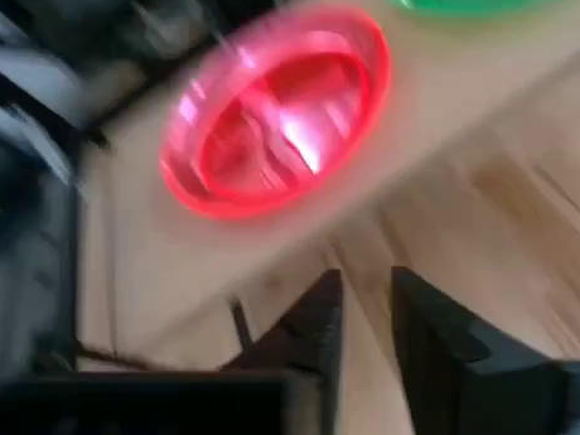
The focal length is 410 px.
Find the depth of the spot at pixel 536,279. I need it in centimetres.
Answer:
27.4 cm
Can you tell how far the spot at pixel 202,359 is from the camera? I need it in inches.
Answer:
15.1 in
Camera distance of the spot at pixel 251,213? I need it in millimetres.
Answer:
226 mm
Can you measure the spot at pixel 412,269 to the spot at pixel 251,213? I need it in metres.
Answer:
0.161 m
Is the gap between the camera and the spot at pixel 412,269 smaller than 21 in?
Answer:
yes
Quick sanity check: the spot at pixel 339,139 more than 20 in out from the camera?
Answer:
no
